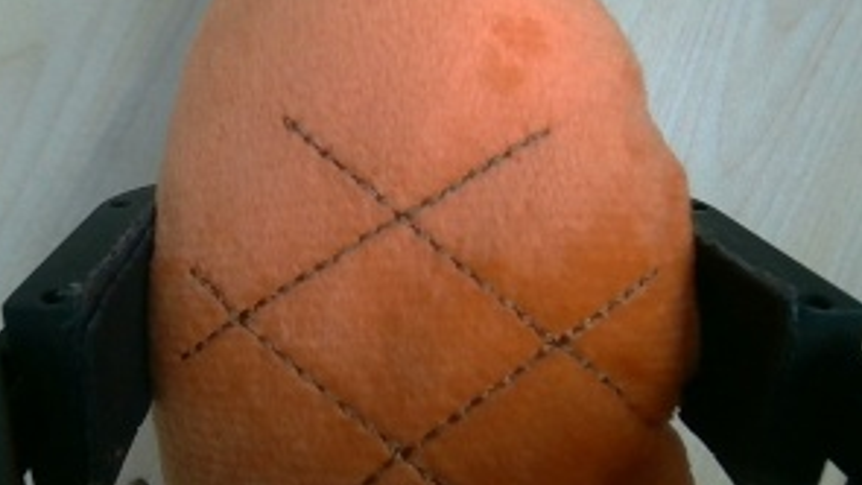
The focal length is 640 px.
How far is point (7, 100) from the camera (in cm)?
15.1
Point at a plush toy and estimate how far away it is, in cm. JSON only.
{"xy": [425, 305], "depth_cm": 6.9}
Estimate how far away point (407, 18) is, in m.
0.073
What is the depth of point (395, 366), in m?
0.069
